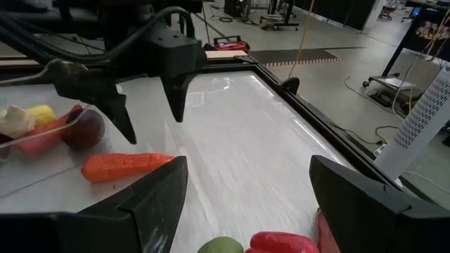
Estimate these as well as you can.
> Gust hitting the orange carrot on its outward-facing side: would it move left or right in the photo?
right
> After exchanging the two side halves of this picture, would the right half contain the part of the basket at (29,175)?
yes
> Within the frame, could more equal-width items be lined up side by side to the left of the orange carrot than to its right?
no
